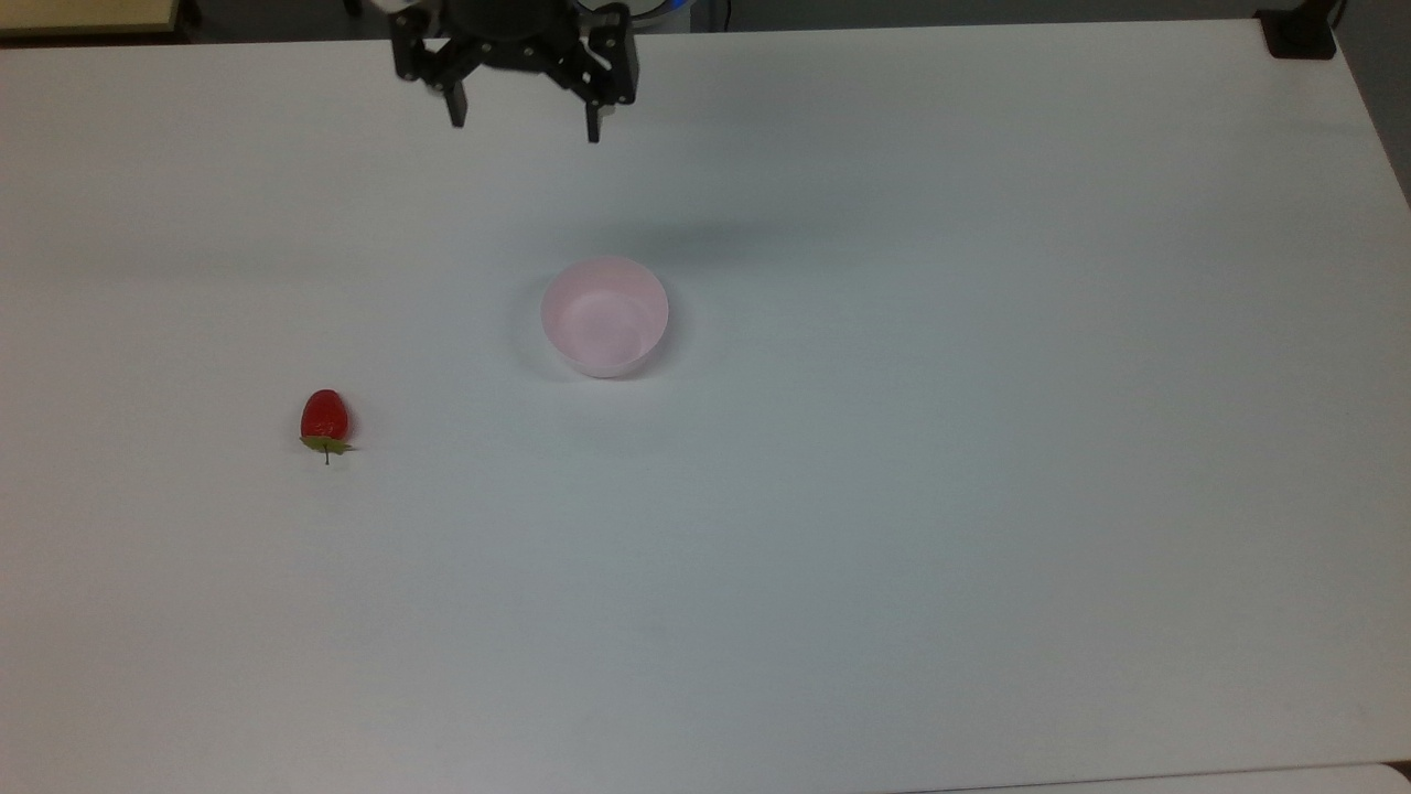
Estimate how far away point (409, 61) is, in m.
0.611
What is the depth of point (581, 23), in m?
0.583
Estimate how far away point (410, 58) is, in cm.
60.8
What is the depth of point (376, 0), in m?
0.475
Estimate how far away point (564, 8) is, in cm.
56.7
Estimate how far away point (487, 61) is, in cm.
60.7
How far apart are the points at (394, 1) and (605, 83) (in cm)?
17.0
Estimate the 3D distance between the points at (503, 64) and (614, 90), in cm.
7.0
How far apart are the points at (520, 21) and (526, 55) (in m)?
0.043
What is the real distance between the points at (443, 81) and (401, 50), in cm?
3.2
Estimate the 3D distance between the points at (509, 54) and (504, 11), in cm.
6.5
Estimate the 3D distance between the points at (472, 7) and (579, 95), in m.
0.104
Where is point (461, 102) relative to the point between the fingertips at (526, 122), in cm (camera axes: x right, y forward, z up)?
-4.2, -1.1, 1.1
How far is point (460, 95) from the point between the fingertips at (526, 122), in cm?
4.7
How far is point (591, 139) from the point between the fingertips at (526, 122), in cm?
4.8
